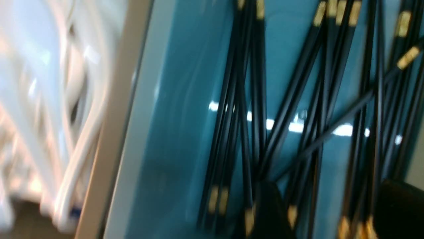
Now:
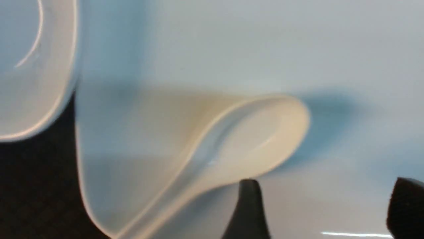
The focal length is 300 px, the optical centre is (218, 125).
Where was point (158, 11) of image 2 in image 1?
out of view
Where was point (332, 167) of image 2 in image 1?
out of view
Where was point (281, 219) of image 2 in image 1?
out of view
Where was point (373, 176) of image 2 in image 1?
out of view
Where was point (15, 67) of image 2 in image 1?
out of view
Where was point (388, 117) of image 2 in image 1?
out of view
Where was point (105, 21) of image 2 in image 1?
out of view
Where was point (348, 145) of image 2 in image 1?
out of view
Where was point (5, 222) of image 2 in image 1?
out of view
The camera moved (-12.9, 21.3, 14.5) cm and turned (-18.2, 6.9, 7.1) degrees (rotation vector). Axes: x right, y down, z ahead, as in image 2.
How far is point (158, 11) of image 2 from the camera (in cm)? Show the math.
Same point in image 1: out of view, so can't triangulate
Estimated depth ≈ 15.7 cm
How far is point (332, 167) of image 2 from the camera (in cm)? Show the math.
Same point in image 1: out of view, so can't triangulate
Estimated depth ≈ 18.6 cm
